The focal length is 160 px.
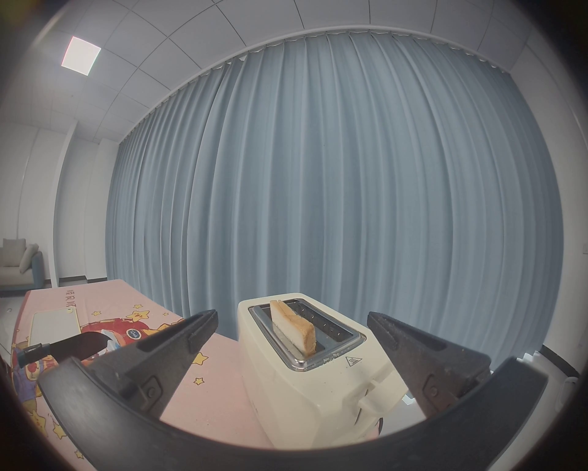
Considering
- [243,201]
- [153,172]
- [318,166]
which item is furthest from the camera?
[153,172]

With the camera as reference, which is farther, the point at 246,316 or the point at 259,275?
the point at 259,275

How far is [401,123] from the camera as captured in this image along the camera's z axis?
2.108ft

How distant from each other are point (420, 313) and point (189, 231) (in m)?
1.492

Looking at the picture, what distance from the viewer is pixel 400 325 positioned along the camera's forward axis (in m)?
0.069

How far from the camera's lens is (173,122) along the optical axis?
1.247 m

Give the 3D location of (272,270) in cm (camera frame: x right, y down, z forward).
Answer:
(-11.1, 18.7, 84.1)

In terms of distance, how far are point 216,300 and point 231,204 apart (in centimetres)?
65.5

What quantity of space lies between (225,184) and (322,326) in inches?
41.17

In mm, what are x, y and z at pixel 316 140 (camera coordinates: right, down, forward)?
(132, -541, 826)

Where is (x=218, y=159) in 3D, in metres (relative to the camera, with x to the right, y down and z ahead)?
(-0.515, -0.522, 0.966)

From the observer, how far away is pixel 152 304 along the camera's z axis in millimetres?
445

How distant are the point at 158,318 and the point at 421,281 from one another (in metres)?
1.066

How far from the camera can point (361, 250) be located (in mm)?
739

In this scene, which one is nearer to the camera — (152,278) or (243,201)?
(243,201)

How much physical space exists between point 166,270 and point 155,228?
0.442 m

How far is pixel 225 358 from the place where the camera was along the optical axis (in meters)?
0.276

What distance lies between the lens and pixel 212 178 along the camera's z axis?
1036 mm

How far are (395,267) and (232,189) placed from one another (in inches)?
41.41

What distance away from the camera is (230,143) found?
3.202 feet

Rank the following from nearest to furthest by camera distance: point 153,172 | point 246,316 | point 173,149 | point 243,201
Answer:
point 246,316 < point 243,201 < point 173,149 < point 153,172

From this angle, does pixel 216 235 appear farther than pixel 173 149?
No

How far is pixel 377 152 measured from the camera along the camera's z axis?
27.57 inches
